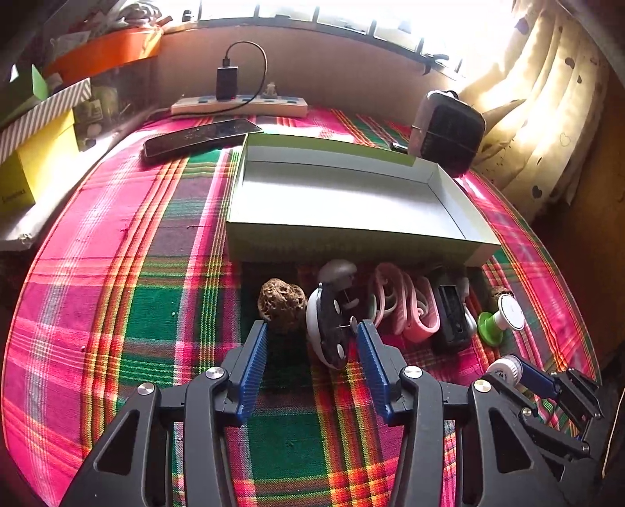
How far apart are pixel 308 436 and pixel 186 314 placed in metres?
0.098

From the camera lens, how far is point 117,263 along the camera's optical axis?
13.7cm

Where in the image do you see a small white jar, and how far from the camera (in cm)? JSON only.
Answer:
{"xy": [506, 370], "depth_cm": 11.6}

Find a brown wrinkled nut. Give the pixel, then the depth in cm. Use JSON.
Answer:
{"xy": [281, 302], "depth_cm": 12.3}

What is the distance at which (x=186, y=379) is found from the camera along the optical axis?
105mm

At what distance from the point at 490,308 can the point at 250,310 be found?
200 mm

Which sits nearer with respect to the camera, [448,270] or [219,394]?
[219,394]

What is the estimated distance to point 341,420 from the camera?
0.108 metres

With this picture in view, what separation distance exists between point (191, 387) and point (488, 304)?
233mm

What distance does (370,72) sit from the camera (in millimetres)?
441

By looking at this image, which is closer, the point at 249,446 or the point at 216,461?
the point at 216,461

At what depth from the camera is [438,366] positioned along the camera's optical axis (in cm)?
13.5

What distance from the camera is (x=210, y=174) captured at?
0.220 m

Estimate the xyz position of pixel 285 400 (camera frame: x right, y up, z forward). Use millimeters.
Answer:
(-14, -70, 110)

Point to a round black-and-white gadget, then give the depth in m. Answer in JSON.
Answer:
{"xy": [328, 327], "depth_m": 0.114}

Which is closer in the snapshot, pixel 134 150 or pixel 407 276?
pixel 407 276

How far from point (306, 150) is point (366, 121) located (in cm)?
32.1

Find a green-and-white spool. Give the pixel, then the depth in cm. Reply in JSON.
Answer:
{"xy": [500, 317], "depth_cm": 14.3}

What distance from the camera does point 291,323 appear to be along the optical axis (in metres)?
0.127

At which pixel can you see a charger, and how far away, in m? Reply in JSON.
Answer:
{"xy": [227, 83], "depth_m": 0.324}

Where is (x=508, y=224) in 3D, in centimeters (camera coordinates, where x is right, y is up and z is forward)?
(33.6, 7.0, 30.8)

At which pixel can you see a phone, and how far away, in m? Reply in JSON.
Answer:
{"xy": [199, 136], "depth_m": 0.255}

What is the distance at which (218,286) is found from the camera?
0.475 ft
